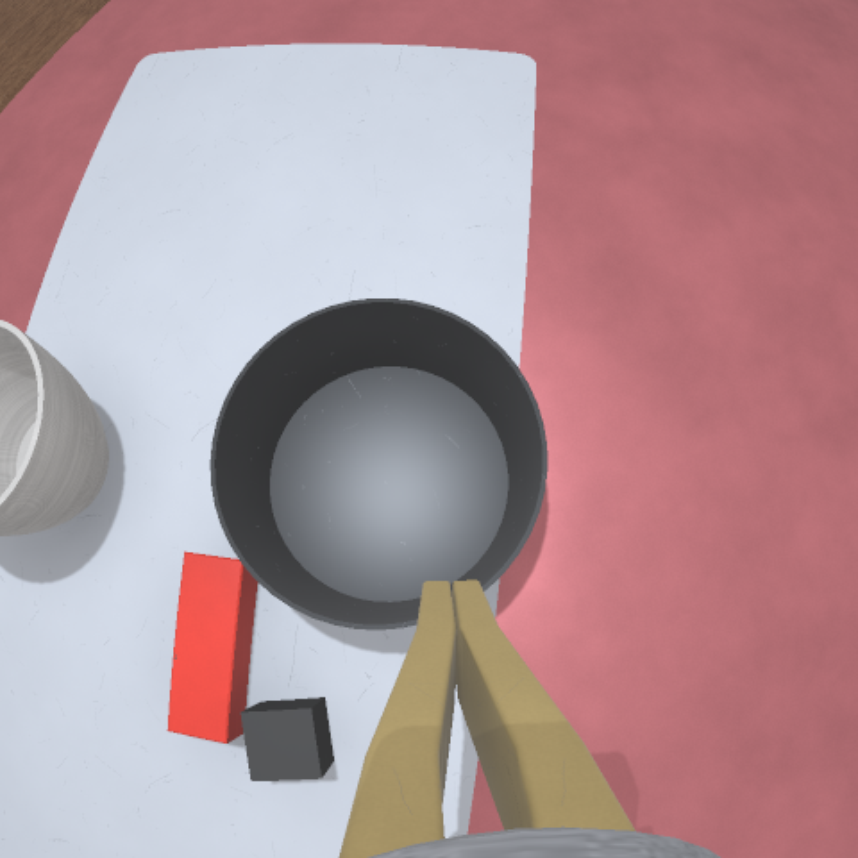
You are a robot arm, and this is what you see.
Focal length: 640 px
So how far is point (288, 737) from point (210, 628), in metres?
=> 0.056 m
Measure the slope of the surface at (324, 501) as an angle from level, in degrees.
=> 0°
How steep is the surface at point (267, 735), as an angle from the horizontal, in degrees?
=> 0°
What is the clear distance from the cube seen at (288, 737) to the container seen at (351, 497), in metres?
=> 0.041 m
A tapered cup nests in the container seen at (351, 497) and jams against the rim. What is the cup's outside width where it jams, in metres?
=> 0.124 m
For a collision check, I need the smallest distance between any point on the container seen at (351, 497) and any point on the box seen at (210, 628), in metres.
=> 0.010 m
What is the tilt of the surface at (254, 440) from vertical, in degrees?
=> 9°
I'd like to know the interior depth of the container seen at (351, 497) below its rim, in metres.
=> 0.052 m
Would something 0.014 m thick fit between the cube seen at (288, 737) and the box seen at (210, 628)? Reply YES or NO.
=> NO
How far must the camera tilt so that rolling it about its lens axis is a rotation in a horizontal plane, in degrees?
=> 15°
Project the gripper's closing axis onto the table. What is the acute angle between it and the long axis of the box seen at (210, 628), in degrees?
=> 84°
